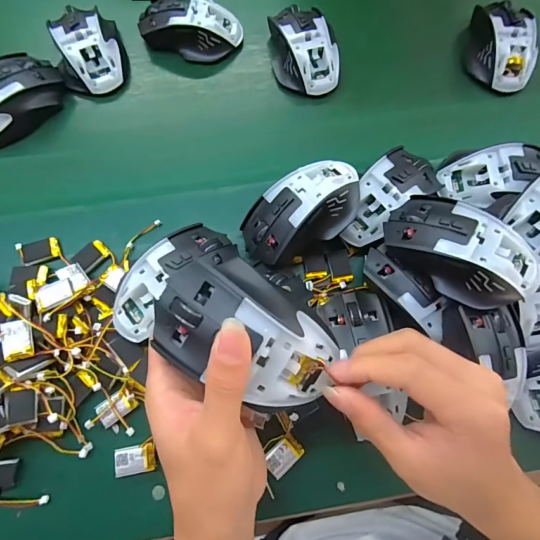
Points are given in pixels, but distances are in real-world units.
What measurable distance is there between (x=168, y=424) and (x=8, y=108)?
0.38m

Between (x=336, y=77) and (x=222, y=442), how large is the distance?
0.39 meters

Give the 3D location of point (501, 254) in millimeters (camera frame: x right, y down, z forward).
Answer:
(170, -11, 265)

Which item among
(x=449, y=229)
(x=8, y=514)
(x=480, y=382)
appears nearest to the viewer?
(x=480, y=382)

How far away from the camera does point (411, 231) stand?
0.947ft

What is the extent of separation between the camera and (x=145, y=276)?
0.29 m

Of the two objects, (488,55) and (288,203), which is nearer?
(288,203)

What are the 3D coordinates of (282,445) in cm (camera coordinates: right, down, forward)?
(1.0, 14.4, 30.0)

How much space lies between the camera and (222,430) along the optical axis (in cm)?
18.2

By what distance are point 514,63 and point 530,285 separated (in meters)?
0.29

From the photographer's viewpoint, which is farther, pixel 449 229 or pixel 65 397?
pixel 65 397

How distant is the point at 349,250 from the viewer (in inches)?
13.72

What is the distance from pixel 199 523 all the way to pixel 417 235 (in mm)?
239

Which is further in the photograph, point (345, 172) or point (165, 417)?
point (345, 172)

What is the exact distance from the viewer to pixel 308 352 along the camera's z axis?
0.690 feet

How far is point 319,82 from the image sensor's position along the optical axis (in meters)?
0.40

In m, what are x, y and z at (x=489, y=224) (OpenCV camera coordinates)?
(0.165, -0.035, 0.271)

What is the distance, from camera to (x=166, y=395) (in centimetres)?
20.5

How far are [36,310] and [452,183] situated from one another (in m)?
0.41

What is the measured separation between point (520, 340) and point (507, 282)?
58 millimetres

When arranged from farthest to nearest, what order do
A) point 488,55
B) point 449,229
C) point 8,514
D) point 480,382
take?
point 488,55
point 8,514
point 449,229
point 480,382

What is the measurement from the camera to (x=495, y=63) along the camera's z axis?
0.40 m

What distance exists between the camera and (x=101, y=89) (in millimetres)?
404
